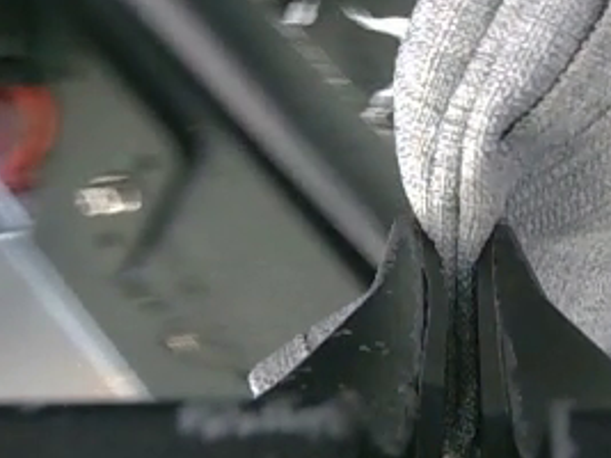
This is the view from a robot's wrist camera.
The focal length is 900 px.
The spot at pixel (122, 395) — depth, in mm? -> 360 millimetres
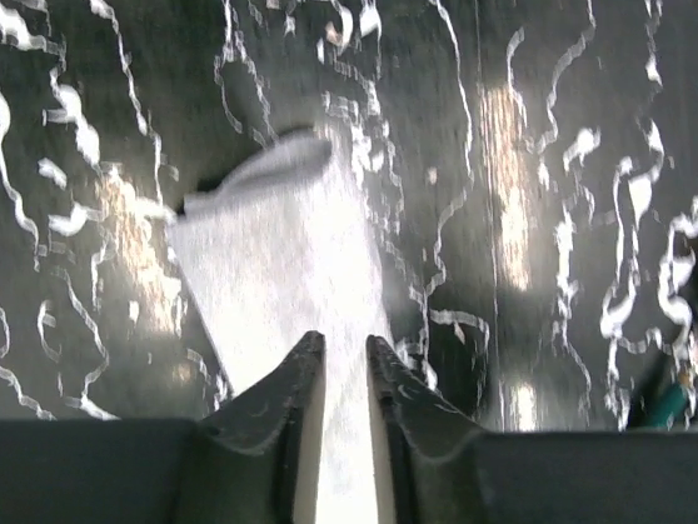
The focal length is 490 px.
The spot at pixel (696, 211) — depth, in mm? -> 275 millimetres
